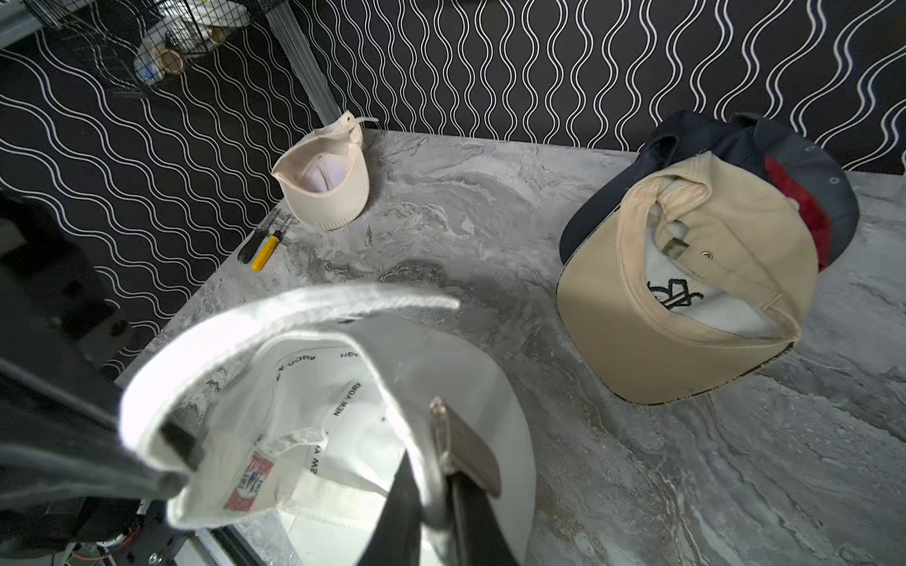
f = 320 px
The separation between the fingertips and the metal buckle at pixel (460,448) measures 20 millimeters.
